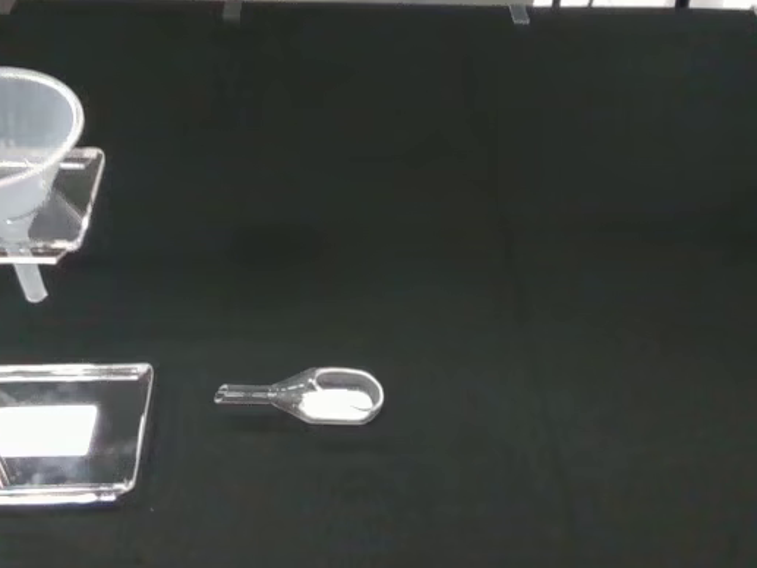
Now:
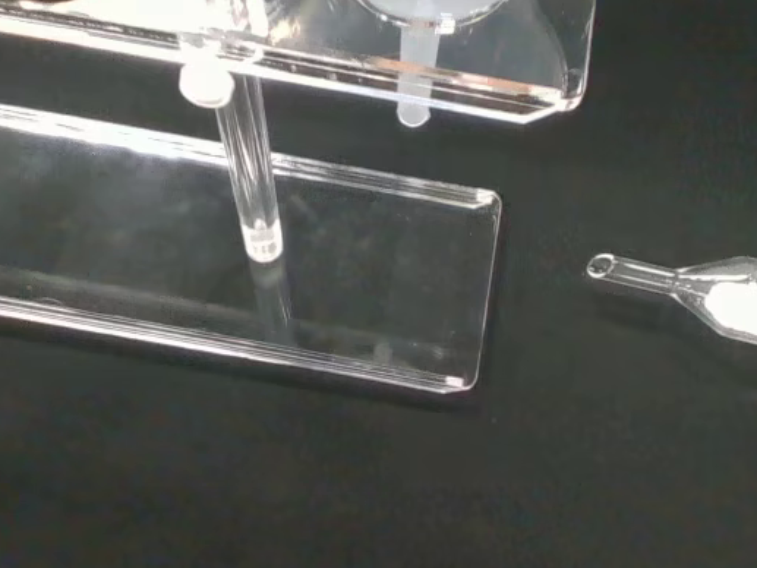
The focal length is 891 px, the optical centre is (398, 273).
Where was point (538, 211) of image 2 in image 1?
[182, 372]
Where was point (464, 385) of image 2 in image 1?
[126, 487]
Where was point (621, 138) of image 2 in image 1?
[240, 318]
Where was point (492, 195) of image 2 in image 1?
[147, 366]
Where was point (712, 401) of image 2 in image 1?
[306, 465]
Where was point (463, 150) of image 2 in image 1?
[127, 343]
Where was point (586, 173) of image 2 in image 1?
[216, 343]
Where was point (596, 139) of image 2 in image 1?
[222, 322]
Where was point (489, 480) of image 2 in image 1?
[147, 547]
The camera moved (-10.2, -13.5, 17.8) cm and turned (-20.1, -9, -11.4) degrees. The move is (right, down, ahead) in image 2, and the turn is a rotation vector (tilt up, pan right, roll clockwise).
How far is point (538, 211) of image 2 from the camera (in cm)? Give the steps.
In image 1: (182, 372)
Lens distortion: small
With the camera's turn undone = (182, 372) rotated by (20.1, 9, 11.4) degrees = (338, 26)
Parallax in x = 338 - 538 = -200 px
Pixels from centre = 338 - 398 = -60 px
Depth = (focal length · move right - pixels from centre · move ahead) / parallax = (891 · (-10.2) - (-60) · 17.8) / (-200) = (-9088.2 - (-1068)) / (-200) = -8020.2 / (-200) = 40.1 cm
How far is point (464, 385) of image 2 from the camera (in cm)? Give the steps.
In image 1: (126, 487)
Lens distortion: small
With the camera's turn undone = (126, 487) rotated by (20.1, 9, 11.4) degrees = (272, 128)
Parallax in y = 128 - 385 = -257 px
Pixels from centre = 128 - 273 = -145 px
Depth = (focal length · move down - pixels from centre · move ahead) / parallax = (891 · (-13.5) - (-145) · 17.8) / (-257) = (-12028.5 - (-2581)) / (-257) = -9447.5 / (-257) = 36.8 cm
